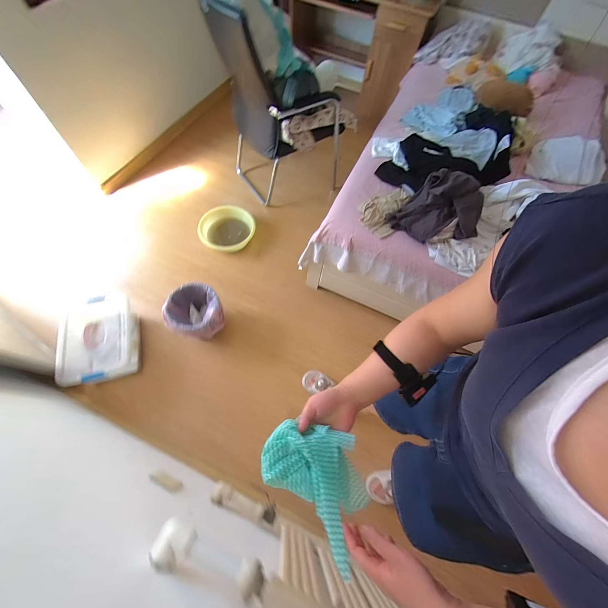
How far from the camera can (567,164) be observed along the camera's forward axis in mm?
1368

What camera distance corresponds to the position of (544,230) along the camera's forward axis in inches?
7.93

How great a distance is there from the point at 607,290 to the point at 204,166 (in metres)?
2.181

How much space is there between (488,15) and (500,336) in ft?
9.185

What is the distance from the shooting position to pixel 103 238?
1680 mm

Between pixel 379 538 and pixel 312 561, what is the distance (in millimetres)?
591

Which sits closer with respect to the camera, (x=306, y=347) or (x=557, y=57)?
(x=306, y=347)

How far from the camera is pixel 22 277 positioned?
1471 mm

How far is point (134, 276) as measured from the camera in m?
1.440

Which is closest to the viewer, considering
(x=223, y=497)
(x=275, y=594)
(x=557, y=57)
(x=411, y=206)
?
(x=275, y=594)

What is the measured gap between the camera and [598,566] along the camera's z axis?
0.173 metres

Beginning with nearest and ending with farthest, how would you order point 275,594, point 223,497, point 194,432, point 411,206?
point 275,594 < point 223,497 < point 411,206 < point 194,432

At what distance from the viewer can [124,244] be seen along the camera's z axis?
155.6 cm

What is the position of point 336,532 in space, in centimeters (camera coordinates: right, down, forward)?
(4.4, 30.7, 35.3)

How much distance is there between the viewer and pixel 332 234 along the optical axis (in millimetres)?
1140

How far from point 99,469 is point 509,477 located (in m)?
1.115

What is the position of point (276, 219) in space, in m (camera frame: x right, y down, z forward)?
(-0.182, -0.564, 1.747)

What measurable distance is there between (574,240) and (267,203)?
1722mm

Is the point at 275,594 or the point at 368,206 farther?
the point at 368,206

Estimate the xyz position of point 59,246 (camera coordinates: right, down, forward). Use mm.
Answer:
(-1513, -359, 1626)

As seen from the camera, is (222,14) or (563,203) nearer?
(563,203)

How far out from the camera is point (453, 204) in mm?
1039

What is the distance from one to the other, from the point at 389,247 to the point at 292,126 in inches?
32.61
